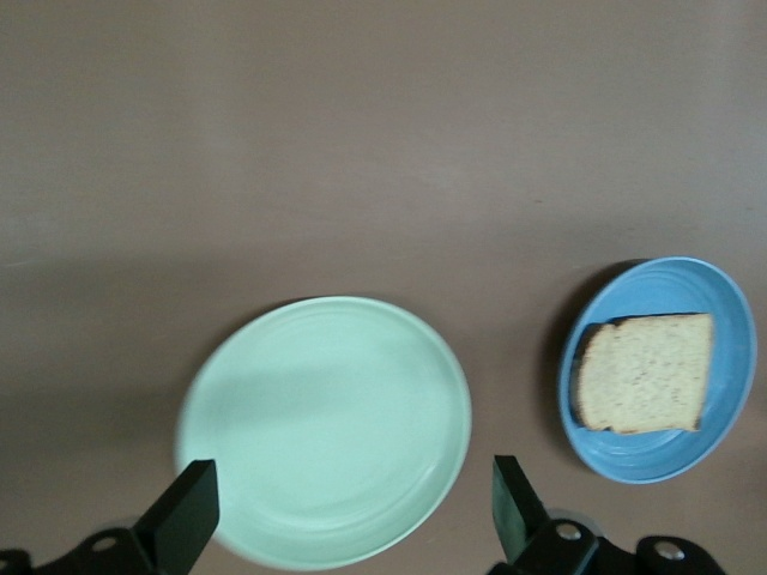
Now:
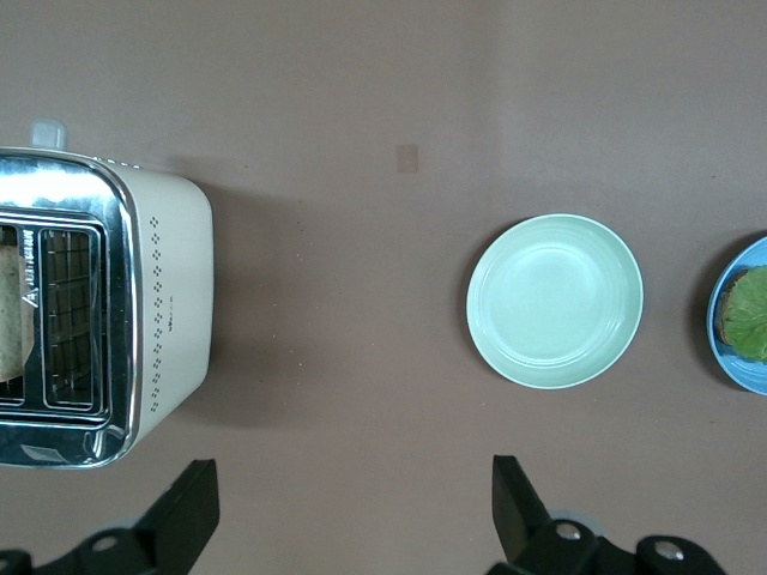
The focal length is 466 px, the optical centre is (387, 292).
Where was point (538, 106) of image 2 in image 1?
[256, 122]
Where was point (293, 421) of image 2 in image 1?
out of view
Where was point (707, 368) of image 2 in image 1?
[570, 458]
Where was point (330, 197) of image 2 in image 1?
out of view
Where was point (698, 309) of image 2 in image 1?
[547, 386]
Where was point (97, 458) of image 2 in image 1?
out of view
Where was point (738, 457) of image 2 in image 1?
hidden
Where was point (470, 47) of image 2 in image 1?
[109, 28]
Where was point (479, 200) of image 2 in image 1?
[187, 288]
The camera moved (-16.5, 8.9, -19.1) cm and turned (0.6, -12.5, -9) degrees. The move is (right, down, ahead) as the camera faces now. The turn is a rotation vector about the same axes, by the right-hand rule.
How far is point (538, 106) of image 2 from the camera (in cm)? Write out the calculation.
In image 1: (256, 122)
Lens distortion: small
Without the rotation = (256, 122) rotated by (-0.6, 12.5, 9) degrees = (387, 123)
Disparity in x = 387 − 538 = -151 px
Pixels from centre = 387 − 387 = 0 px
Depth = (focal length × move right − pixels from centre × move ahead) / disparity = (466 × (-16.5) − 0 × (-19.1)) / (-151) = (-7689 − 0) / (-151) = -7689 / (-151) = 50.9 cm
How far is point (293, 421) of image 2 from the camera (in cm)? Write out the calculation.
In image 1: out of view, so can't triangulate
Estimated depth ≈ 55.9 cm
